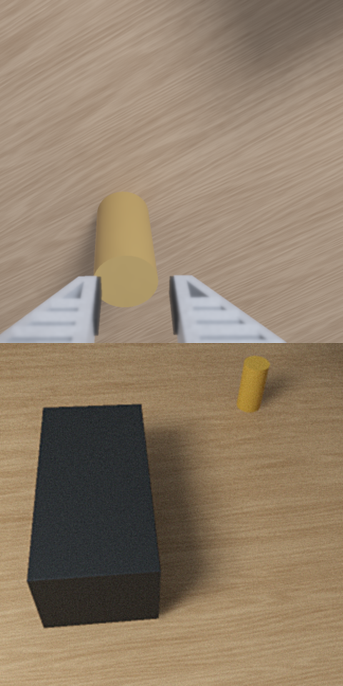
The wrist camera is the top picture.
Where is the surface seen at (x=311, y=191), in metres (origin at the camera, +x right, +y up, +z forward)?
(0.092, -0.013, 0.301)

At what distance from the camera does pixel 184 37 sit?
0.25 m

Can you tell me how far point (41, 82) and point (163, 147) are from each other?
3.24 inches

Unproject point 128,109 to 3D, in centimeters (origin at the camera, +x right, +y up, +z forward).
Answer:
(-2.6, 3.6, 26.1)

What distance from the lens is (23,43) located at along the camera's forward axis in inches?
9.34

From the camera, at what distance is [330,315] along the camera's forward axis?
35.2cm

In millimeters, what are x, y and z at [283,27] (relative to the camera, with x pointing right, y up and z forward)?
(61, 80, 252)

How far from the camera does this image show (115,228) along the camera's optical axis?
0.25m

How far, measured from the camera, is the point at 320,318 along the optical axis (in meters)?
0.35

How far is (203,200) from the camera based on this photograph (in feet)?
0.97

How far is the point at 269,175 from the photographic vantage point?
0.959 feet

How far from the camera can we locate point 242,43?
0.25 meters

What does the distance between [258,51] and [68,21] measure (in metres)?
0.11

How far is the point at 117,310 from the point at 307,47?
219 millimetres

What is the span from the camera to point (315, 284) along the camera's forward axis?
33.7cm
